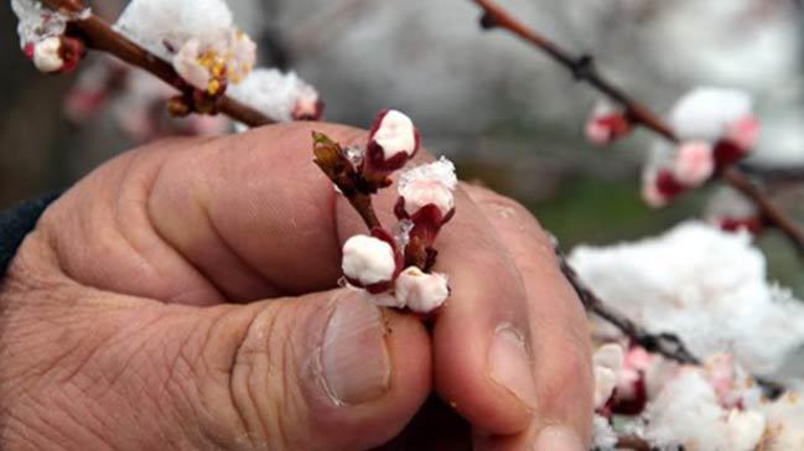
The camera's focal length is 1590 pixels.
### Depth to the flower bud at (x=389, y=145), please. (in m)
0.228 metres

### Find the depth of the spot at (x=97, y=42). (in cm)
28.8 centimetres

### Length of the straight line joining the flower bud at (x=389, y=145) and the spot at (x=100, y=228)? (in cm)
9.7 centimetres

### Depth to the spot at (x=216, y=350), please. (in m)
0.263 metres

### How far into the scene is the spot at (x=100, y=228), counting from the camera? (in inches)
12.1 inches

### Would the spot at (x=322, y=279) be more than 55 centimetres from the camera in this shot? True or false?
False

